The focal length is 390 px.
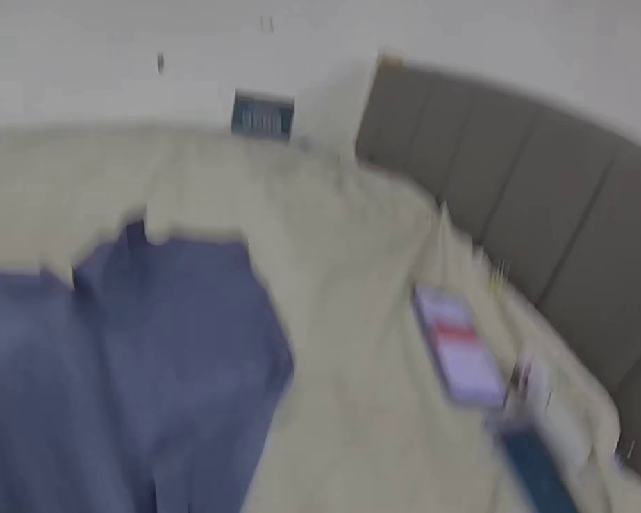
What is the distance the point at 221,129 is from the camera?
1.126m

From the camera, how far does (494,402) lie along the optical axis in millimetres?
395

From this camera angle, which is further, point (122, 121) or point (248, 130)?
point (248, 130)

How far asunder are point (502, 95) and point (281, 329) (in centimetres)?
58.7

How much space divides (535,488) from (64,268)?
54.1cm

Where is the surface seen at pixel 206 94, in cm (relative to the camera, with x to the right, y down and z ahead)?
(-30.2, -47.8, 106.5)

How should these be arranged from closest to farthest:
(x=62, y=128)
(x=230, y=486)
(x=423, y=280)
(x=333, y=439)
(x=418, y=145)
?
1. (x=230, y=486)
2. (x=333, y=439)
3. (x=423, y=280)
4. (x=418, y=145)
5. (x=62, y=128)

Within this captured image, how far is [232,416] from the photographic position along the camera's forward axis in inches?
10.78

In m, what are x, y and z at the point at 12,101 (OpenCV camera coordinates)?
(-0.829, -0.508, 0.854)

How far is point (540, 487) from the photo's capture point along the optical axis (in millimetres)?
308

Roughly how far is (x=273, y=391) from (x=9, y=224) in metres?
0.420

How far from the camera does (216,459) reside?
240 millimetres

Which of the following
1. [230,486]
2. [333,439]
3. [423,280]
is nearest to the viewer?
[230,486]

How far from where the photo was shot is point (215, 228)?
0.535m

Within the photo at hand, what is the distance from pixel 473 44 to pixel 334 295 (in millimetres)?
1205

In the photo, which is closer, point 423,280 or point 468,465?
point 468,465

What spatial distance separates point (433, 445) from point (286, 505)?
0.506 feet

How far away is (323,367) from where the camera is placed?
361 millimetres

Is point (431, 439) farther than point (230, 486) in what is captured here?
Yes

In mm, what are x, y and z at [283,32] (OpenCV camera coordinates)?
(-74, -651, 1044)

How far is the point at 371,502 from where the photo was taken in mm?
254

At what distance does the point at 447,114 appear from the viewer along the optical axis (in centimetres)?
78.7

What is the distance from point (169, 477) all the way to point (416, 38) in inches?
52.53
